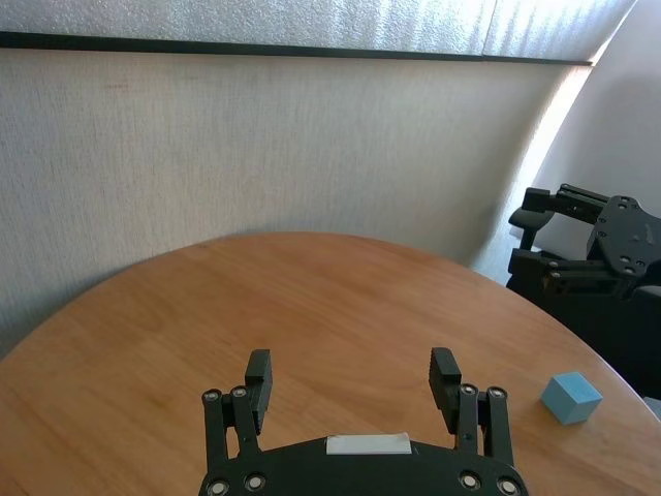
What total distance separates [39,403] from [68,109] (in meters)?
0.263

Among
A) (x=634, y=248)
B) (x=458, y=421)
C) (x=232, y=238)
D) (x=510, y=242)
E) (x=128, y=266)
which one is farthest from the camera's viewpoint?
(x=510, y=242)

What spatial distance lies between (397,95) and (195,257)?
1.452 feet

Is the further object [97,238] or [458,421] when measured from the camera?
[97,238]

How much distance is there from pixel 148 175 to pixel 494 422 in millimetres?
444

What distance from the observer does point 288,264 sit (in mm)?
533

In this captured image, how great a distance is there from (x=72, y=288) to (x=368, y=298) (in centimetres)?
34.1

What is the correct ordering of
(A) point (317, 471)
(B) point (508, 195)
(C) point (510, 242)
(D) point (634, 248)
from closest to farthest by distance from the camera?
1. (A) point (317, 471)
2. (D) point (634, 248)
3. (B) point (508, 195)
4. (C) point (510, 242)

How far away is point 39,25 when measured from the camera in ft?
1.055

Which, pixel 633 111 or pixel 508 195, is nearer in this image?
pixel 633 111

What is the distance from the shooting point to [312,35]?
501 mm

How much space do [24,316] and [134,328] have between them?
0.459 feet

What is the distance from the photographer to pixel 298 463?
10.3 centimetres

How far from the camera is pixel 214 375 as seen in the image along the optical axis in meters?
0.364

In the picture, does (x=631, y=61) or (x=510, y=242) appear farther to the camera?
(x=510, y=242)

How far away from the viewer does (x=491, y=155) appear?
1.079 metres

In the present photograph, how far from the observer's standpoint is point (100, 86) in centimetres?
38.8

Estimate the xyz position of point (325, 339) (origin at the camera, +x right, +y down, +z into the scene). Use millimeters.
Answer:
(0, 90, 419)

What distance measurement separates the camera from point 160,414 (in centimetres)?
32.5

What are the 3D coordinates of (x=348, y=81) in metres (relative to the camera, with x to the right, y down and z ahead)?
(0.034, -0.257, 0.608)

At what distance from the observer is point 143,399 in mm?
335

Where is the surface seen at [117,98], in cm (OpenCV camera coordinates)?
(-20.9, -15.4, 40.3)

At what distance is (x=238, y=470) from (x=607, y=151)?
51.02 inches
